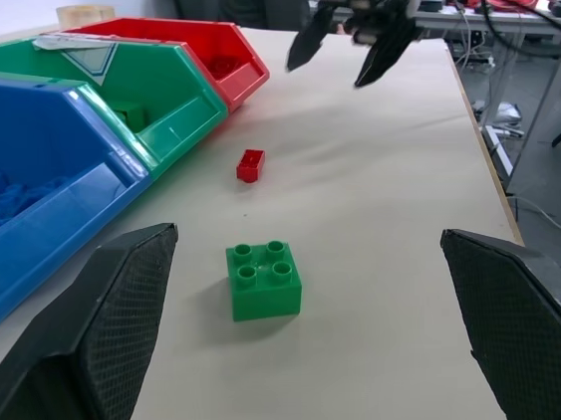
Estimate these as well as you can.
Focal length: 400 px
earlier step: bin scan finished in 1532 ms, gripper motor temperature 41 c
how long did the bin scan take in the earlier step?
1532 ms
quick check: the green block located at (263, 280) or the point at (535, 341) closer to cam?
Of the green block located at (263, 280) and the point at (535, 341), the camera is closer to the point at (535, 341).
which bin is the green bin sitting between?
the green bin is between the blue bin and the red bin.
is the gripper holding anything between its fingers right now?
no, it's empty
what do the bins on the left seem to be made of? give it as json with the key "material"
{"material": "plastic"}
